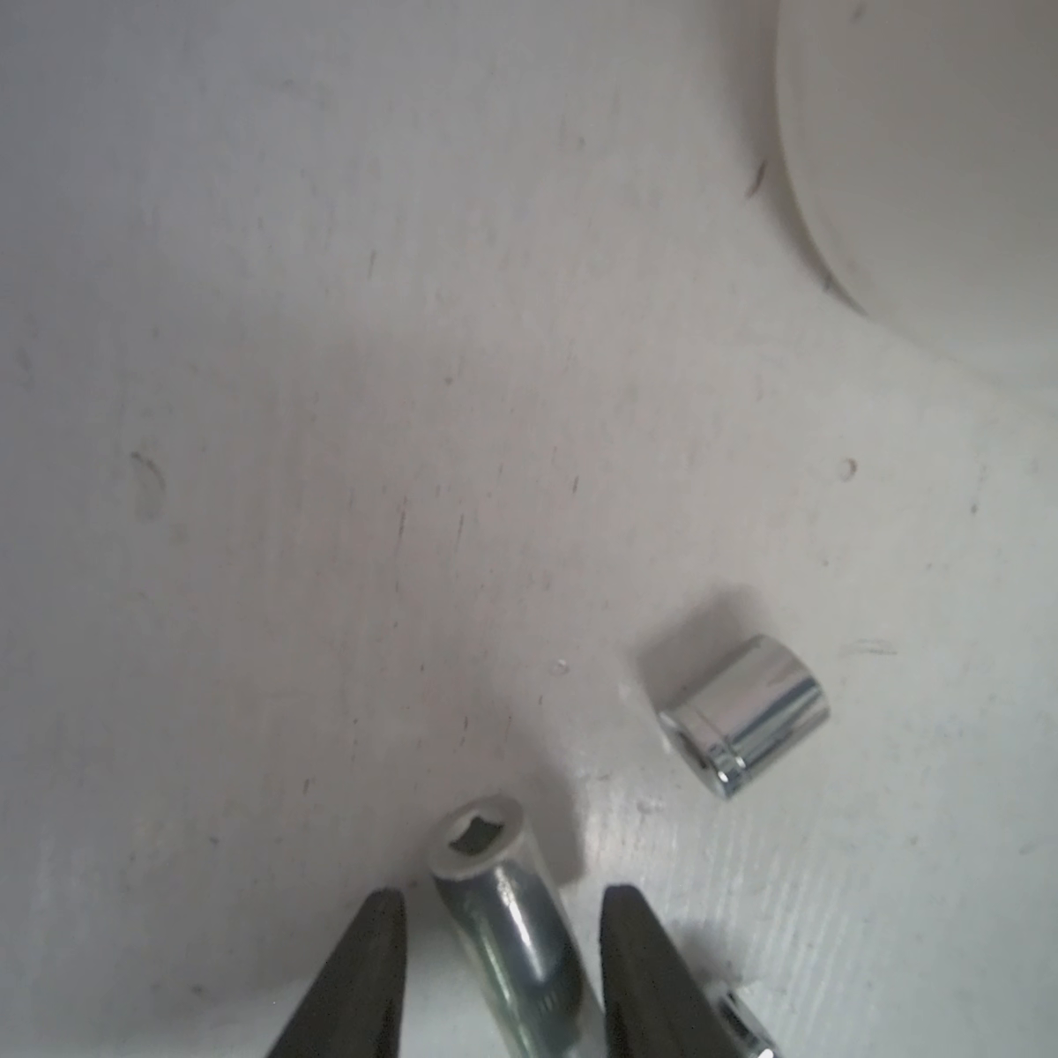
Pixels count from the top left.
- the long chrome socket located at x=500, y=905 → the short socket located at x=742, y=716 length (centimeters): 5
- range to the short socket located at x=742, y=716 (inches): 4
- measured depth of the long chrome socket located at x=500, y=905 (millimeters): 89
